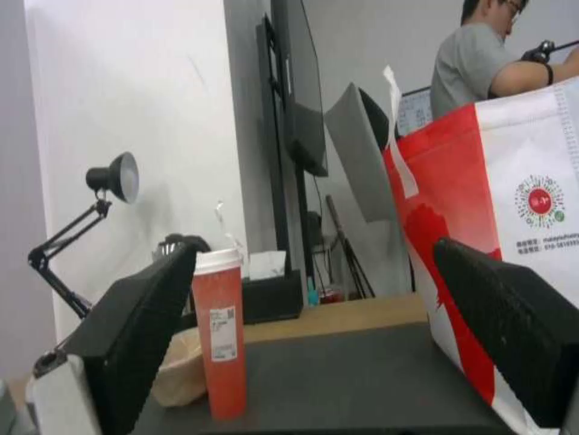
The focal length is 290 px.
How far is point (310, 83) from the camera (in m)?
1.338
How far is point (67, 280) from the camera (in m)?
1.189
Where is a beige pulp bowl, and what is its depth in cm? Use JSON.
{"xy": [180, 381], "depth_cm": 47.5}
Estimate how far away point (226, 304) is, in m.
0.440
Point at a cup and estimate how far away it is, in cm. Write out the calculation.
Position in the image: (216, 286)
Edges: (200, 335), (242, 333)
Size in the image = √((242 − 200)² + (335 − 333)²) = 42 px
True size ≈ 6.3 cm
Distance = focal length × true size ÷ size in the image = 290 × 6.3 ÷ 42 = 43.5 cm
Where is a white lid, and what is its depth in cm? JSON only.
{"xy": [228, 258], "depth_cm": 44.3}
